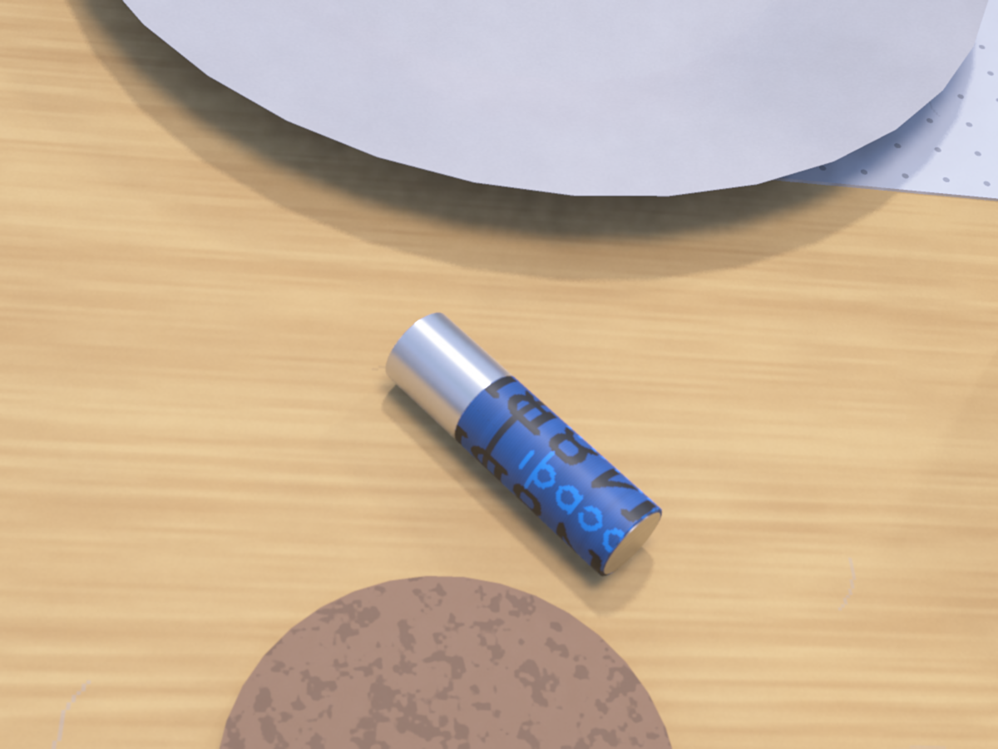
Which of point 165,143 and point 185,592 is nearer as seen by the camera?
point 185,592

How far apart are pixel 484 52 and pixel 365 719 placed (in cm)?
19.1

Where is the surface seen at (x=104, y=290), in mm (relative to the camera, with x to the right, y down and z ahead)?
(-88, -19, 339)

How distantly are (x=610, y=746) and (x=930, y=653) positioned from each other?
74 millimetres

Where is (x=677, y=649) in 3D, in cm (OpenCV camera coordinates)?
(3.6, 5.5, 30.4)

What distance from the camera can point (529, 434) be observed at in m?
0.309

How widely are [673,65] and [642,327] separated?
8.9 cm

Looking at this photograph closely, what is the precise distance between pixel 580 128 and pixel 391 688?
0.155 metres

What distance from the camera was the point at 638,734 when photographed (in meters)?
0.287

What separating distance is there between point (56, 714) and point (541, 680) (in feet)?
0.296

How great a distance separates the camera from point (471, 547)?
0.312m

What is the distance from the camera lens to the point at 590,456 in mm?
308

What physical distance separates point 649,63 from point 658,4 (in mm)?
26

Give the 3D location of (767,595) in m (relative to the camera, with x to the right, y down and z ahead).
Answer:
(0.056, 0.046, 0.315)

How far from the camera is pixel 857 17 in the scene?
1.377 feet

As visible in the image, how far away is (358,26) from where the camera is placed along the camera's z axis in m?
0.396

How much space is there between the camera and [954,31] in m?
0.411

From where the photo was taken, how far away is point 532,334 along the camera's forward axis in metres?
0.349

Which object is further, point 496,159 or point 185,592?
point 496,159

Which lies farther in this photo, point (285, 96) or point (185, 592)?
point (285, 96)

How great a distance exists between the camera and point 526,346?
34.7cm
